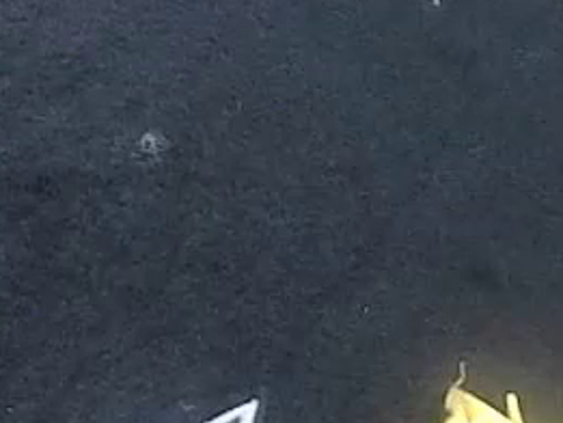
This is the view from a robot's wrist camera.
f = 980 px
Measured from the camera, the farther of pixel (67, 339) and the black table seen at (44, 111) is the black table seen at (44, 111).
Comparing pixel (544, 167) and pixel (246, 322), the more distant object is pixel (544, 167).
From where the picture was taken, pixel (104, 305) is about 29 cm away.
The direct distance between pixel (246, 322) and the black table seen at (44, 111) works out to 10 cm.
